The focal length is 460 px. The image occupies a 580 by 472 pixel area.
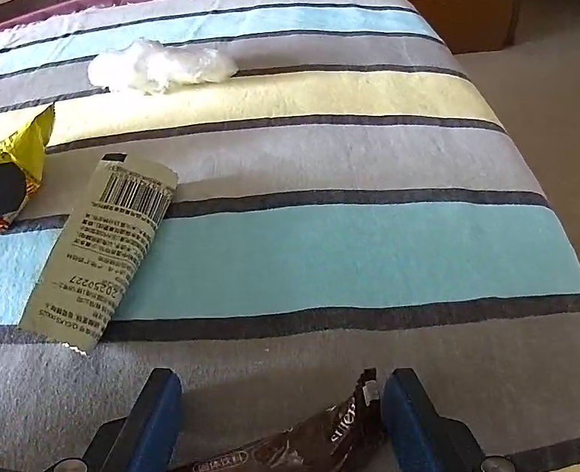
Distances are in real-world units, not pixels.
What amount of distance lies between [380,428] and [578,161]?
1.159 metres

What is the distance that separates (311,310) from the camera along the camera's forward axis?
13.9 cm

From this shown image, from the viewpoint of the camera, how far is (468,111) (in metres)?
0.215

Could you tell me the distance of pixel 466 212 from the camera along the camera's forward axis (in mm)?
166

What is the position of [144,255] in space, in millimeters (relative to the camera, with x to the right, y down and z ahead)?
(-49, 6, 151)

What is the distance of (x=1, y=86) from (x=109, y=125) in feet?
0.411

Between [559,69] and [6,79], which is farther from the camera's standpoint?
[559,69]

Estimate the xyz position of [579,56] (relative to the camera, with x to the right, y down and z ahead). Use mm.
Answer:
(1129, -720, 1444)

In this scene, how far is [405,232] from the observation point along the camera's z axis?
16.0cm

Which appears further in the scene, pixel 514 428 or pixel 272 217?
pixel 272 217

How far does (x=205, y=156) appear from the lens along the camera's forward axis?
19.0 cm

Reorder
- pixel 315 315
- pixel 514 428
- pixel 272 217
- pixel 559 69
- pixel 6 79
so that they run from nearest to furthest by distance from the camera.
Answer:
1. pixel 514 428
2. pixel 315 315
3. pixel 272 217
4. pixel 6 79
5. pixel 559 69

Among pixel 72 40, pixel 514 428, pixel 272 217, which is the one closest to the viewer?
pixel 514 428

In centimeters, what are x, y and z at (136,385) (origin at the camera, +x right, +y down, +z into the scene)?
(-4.5, 4.3, 12.3)

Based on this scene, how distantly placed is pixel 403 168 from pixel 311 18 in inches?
6.51

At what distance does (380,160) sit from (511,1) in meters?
1.466

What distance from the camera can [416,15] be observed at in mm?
303

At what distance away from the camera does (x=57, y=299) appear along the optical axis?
123mm

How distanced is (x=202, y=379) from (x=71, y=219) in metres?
0.070

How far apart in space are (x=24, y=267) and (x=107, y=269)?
46 millimetres

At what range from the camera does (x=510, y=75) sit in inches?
49.73

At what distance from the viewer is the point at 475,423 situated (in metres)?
0.113

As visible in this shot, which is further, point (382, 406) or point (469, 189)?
point (469, 189)
